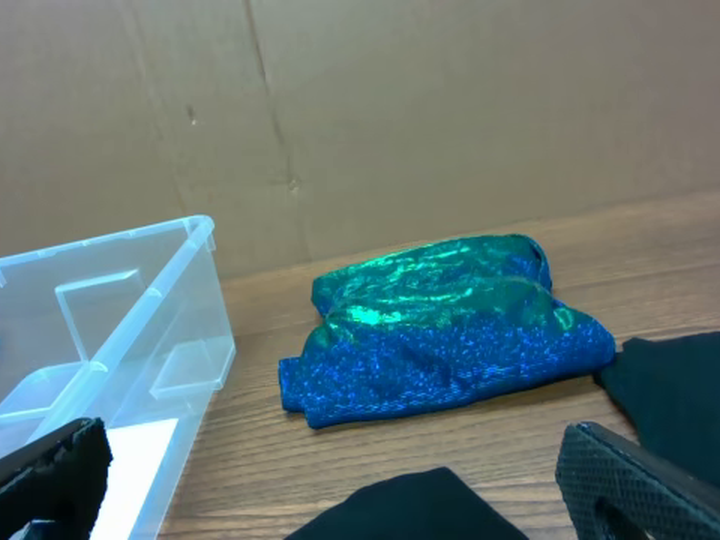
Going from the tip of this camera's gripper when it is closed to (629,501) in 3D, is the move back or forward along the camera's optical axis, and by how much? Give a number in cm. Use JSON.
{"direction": "back", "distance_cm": 1.8}

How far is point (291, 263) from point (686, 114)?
0.502m

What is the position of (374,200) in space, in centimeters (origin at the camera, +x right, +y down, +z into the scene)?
(1.7, -8.9, 62.1)

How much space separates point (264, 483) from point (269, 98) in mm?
426

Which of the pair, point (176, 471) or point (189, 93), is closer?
point (176, 471)

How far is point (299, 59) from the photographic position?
550 millimetres

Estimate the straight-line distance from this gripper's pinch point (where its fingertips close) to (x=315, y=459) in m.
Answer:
0.266

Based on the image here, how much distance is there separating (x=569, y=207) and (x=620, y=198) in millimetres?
60

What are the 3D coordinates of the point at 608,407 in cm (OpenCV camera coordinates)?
(16.5, 9.2, 33.3)

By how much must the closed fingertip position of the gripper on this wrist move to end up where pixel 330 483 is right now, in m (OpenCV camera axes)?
(-0.014, 0.106, 0.225)

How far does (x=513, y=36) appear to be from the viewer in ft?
1.775

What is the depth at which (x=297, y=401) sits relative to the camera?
0.377m

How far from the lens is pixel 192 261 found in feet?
1.273

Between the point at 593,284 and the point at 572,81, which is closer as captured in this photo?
the point at 593,284

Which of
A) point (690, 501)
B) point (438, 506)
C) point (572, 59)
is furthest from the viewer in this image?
point (572, 59)

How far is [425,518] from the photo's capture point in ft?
0.840

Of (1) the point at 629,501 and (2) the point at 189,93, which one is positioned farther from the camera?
(2) the point at 189,93

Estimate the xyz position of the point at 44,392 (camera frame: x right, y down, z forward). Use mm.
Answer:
(-321, 124, 474)

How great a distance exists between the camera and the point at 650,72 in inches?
21.83

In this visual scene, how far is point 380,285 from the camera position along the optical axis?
46.8cm

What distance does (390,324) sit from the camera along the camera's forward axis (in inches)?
15.44

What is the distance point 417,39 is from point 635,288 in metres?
0.342

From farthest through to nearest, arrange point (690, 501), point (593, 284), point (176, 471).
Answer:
1. point (593, 284)
2. point (176, 471)
3. point (690, 501)

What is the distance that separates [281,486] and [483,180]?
43.4cm

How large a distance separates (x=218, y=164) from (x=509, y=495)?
0.488 meters

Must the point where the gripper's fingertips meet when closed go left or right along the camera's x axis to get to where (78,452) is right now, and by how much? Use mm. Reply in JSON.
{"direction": "left", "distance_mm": 44}

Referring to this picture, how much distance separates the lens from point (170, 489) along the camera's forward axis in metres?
0.334
